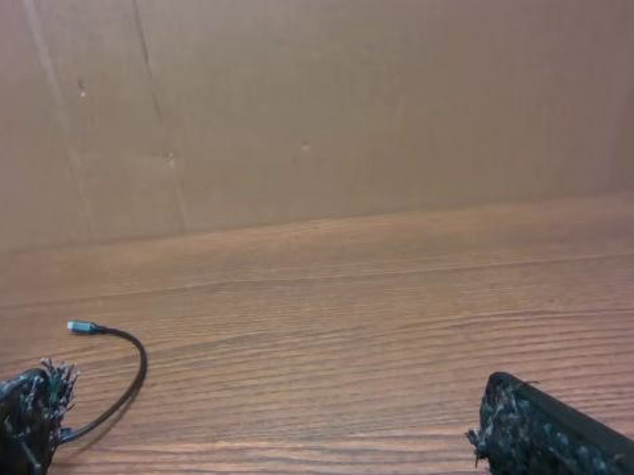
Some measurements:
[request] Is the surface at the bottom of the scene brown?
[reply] Yes, it is brown.
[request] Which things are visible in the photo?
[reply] Two dark gripper fingers, a black cable, a wood-grain surface, a tan wall
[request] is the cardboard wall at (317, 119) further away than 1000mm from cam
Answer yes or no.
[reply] no
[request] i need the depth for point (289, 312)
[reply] around 436mm
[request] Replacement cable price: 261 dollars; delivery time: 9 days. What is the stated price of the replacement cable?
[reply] The stated price of the replacement cable is 261 dollars.
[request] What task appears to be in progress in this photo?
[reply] The gripper appears to be handling or approaching a thin dark cable on a wooden surface.
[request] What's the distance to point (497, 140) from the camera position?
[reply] around 598mm
